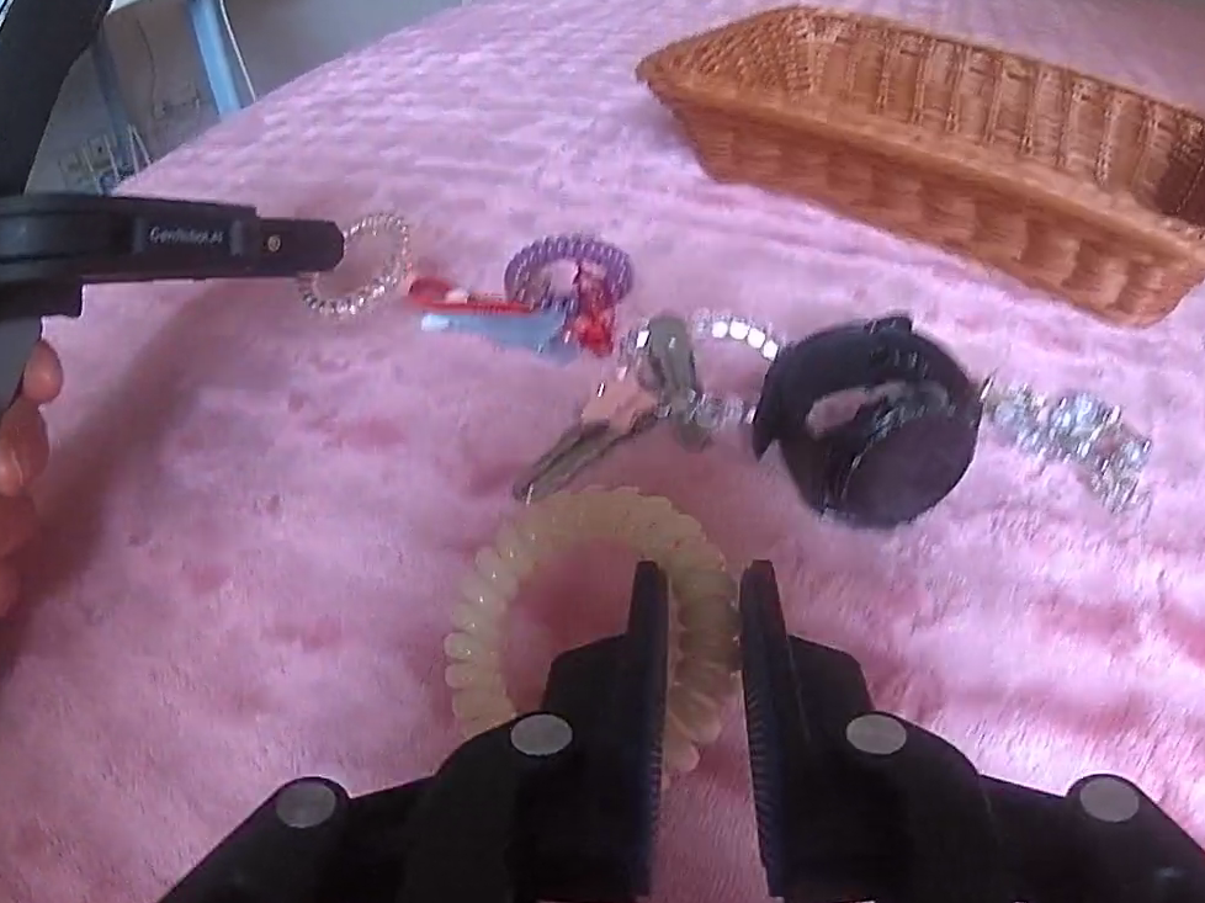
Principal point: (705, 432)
**Please provide the camera-relative position of the black wristwatch as an (x, y, z) triple in centimetres, using the convention x right, y down, z forward.**
(4.4, 0.4, 19.1)

